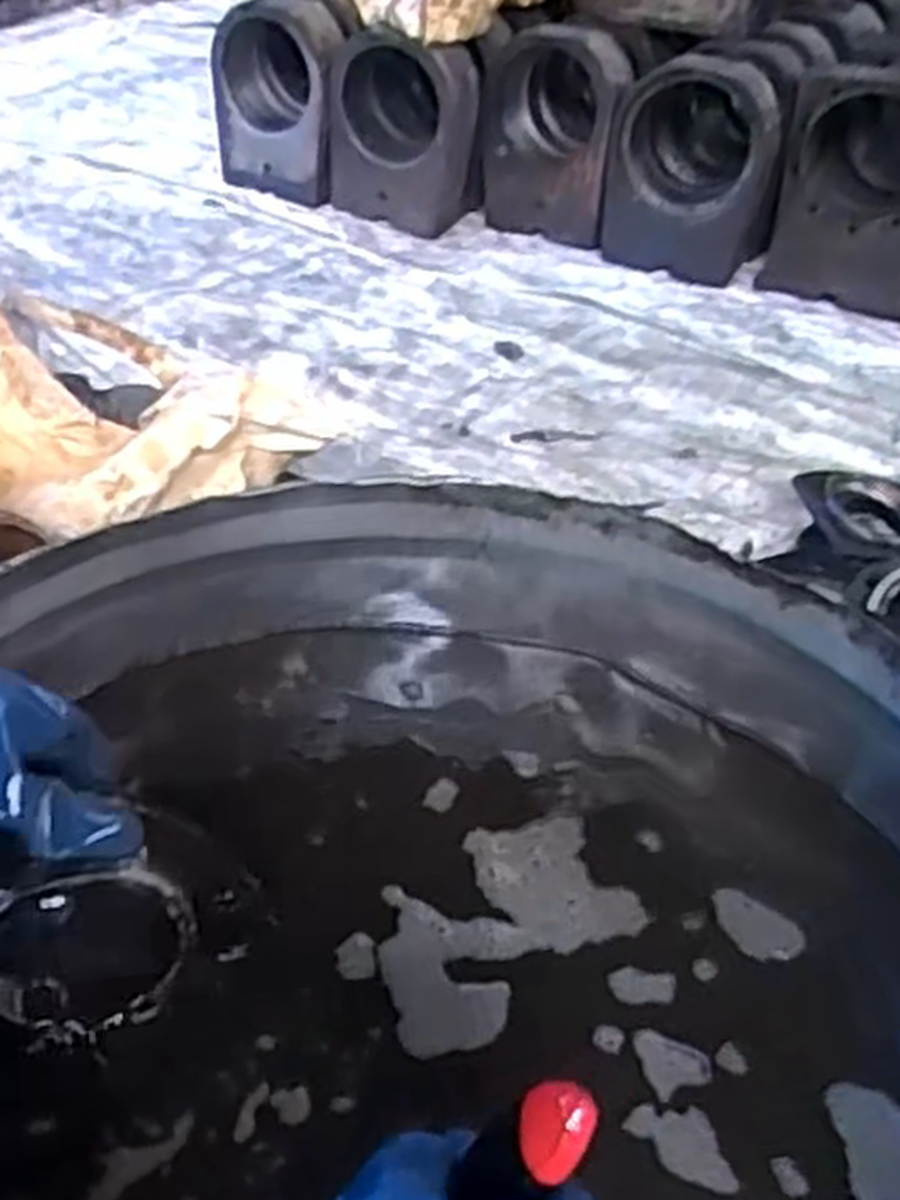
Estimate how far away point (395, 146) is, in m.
1.64
